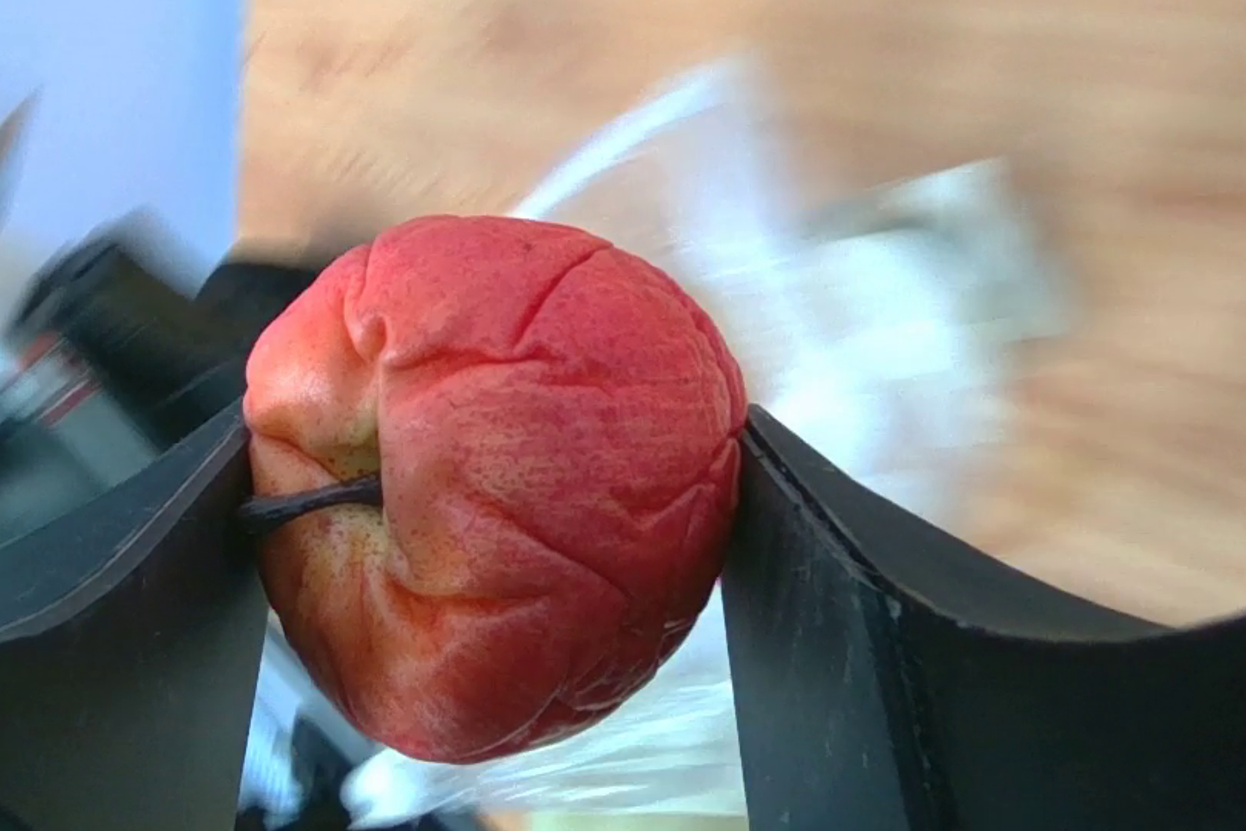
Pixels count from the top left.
From the image, the width of the red fruit is estimated at 54 millimetres.
